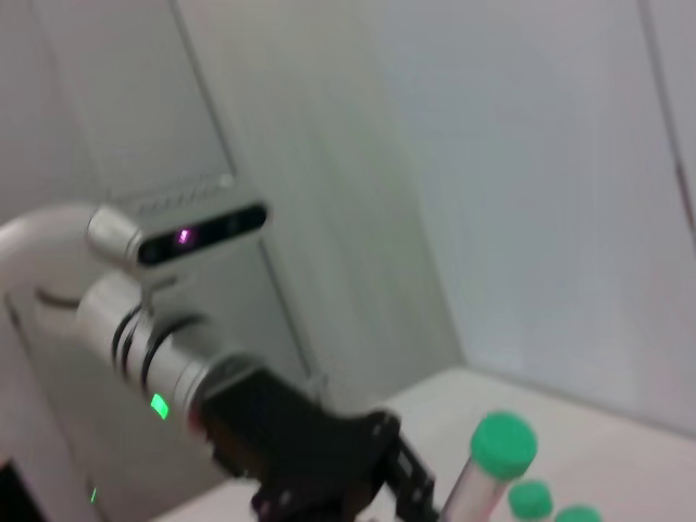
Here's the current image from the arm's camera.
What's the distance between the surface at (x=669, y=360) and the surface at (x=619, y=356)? 0.059 m
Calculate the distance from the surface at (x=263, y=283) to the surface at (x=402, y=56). 0.715 m
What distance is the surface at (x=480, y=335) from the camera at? 0.846 m
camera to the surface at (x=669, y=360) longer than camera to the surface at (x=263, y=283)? no
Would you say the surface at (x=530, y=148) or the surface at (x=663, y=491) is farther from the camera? the surface at (x=530, y=148)
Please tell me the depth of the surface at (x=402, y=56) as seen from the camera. 0.763 m
